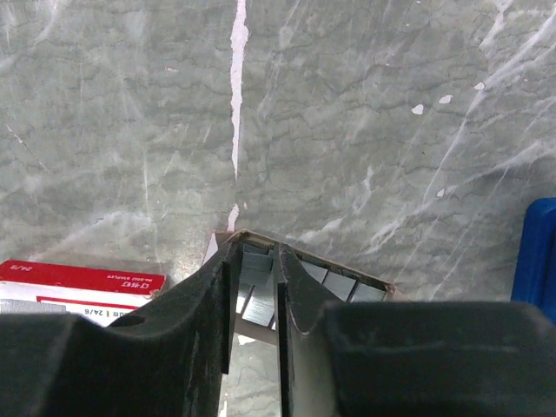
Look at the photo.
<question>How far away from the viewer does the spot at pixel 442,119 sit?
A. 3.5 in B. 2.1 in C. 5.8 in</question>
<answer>C. 5.8 in</answer>
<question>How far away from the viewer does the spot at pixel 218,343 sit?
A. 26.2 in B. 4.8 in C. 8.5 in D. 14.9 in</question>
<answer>B. 4.8 in</answer>
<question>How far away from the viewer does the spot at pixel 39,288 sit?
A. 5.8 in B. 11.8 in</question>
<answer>A. 5.8 in</answer>
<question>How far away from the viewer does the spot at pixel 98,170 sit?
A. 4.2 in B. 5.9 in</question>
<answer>B. 5.9 in</answer>
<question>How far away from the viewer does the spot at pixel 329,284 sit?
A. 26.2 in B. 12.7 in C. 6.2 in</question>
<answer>C. 6.2 in</answer>
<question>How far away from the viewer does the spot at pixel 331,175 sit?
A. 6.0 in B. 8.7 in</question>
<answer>A. 6.0 in</answer>
